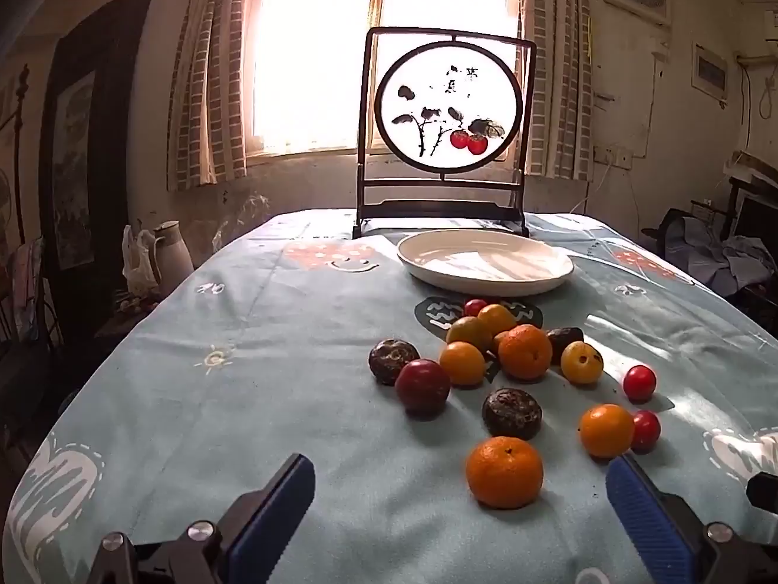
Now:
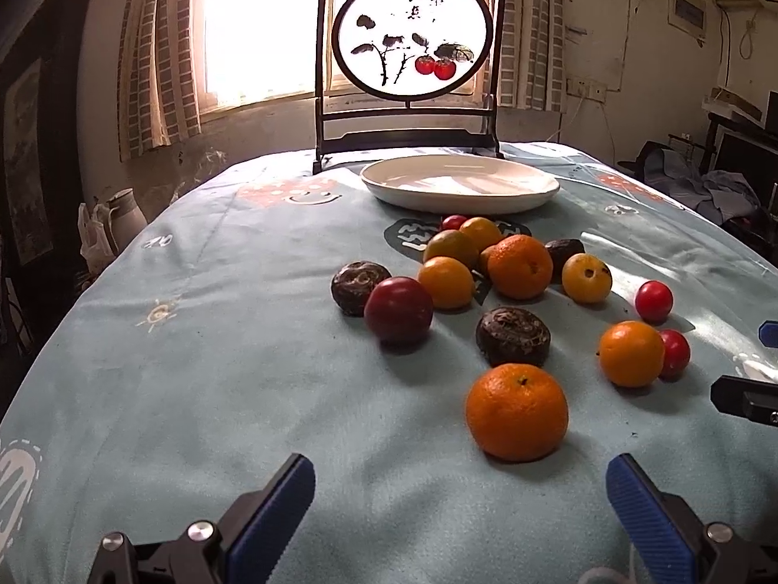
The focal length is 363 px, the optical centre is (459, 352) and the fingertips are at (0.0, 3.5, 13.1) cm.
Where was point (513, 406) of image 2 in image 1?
[499, 468]
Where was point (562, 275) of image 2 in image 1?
[561, 360]
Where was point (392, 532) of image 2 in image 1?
[403, 548]
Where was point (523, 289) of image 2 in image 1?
[526, 372]
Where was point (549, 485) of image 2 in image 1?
[520, 527]
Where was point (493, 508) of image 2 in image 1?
[477, 538]
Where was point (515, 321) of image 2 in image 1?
[513, 401]
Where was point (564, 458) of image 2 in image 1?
[536, 509]
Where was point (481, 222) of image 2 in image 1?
[497, 309]
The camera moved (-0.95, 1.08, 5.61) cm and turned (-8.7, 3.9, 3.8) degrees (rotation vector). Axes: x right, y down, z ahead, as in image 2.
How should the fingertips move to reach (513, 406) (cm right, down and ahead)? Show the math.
In image 1: (499, 468)
Lens distortion: small
Corrected for the turn = (499, 468) rotated by (8.7, -3.9, -3.8) degrees = (479, 407)
Parallax in x = 479 - 513 = -34 px
Pixels from centre = 479 - 459 = 20 px
Depth = (focal length × move right - pixels from centre × move ahead) / parallax = (363 × (-0.95) - 20 × 5.61) / (-34) = (-344.85 - 112.2) / (-34) = -457.05 / (-34) = 13.4 cm
Right of the camera = (x - centre x) × depth / focal length = (513 - 459) × 13.4 / 363 = 2.0 cm
Down from the camera = (y - centre y) × depth / focal length = (406 - 352) × 13.4 / 363 = 2.0 cm
Offset = (right, down, depth) - fingertips = (2.0, 2.0, 13.4) - (0.0, 3.5, 13.1) = (2.0, -1.5, 0.3) cm
Between the fingers? maybe
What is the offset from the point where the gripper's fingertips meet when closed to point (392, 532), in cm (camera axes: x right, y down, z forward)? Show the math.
In image 1: (403, 548)
Lens distortion: too large to triangulate
Depth ≈ 11.5 cm
Right of the camera ≈ -2.4 cm
Down from the camera ≈ 6.3 cm
Offset = (right, down, depth) - fingertips = (-2.4, 6.3, 11.5) - (0.0, 3.5, 13.1) = (-2.4, 2.8, -1.6) cm
Between the fingers? no
